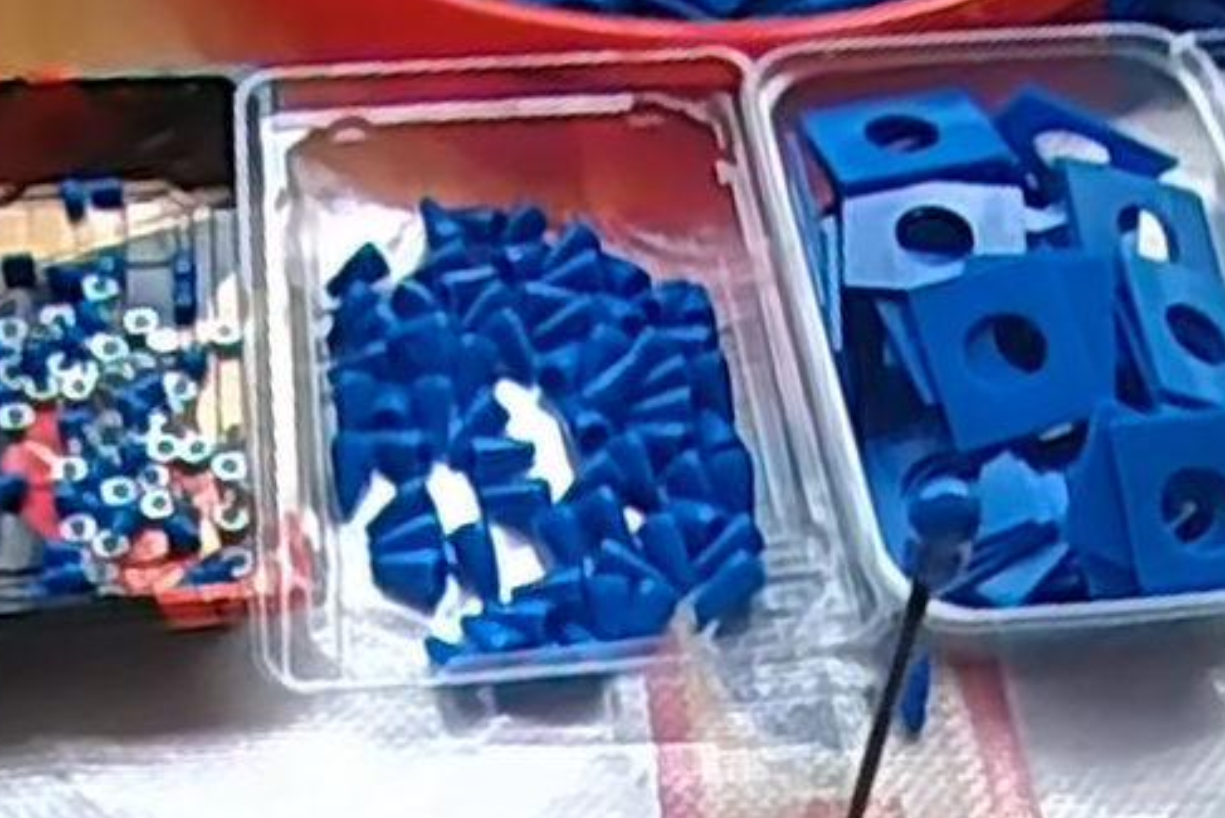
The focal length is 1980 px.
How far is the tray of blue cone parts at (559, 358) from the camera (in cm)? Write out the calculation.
Edge pixels: (563, 60), (559, 681)
Actual span ≈ 13.8 cm
Span in the image = √((563 - 559)² + (681 - 60)²) = 621 px
Distance from the camera = focal length · actual span / span in the image = 1980 · 13.8 / 621 = 44.0 cm
